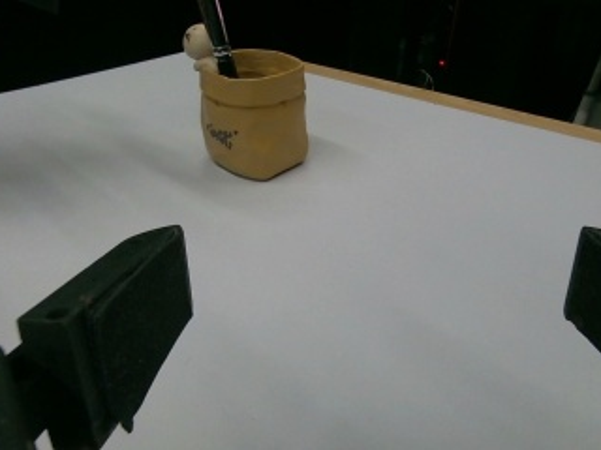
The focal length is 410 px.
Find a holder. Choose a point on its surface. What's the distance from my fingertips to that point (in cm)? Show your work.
Where the fingertips would meet: at (372, 248), depth ≈ 11.2 cm
Holder: at (254, 113), depth ≈ 27.7 cm
Ahead = object depth - fingertip depth = 27.7 - 11.2 = 16.5 cm
Right of the fingertips ≈ -6.7 cm
Down from the fingertips ≈ -8.2 cm
Straight-line distance = √(ahead² + right² + down²) = √(16.5² + (-6.7)² + (-8.2)²) = 19.6 cm
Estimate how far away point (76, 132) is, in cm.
37.4
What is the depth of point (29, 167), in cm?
31.9
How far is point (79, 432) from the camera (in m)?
0.061
